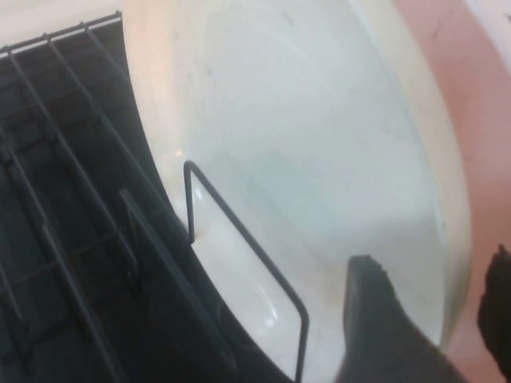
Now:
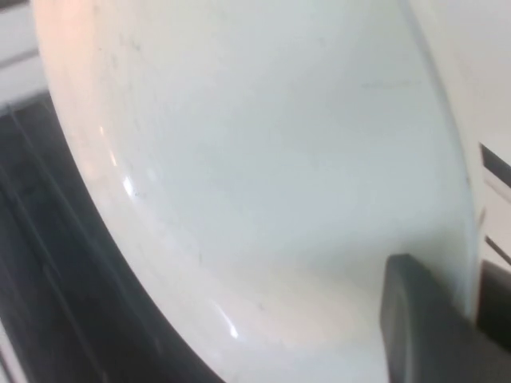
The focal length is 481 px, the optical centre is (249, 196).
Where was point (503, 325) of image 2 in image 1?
on the gripper
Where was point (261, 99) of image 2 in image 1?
out of view
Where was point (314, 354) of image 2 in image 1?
out of view
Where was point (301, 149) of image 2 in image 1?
out of view
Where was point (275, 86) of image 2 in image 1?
out of view
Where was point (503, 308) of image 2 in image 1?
on the gripper
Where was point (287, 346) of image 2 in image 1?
out of view
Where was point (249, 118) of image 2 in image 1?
out of view
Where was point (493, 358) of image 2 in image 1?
on the gripper
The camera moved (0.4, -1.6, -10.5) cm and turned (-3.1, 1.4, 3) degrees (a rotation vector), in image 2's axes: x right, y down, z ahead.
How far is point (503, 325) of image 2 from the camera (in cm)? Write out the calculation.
In image 1: it moves with the camera, so can't triangulate
Estimated depth ≈ 9.5 cm
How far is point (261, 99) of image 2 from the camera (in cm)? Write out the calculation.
In image 1: out of view, so can't triangulate
Estimated depth ≈ 14.3 cm
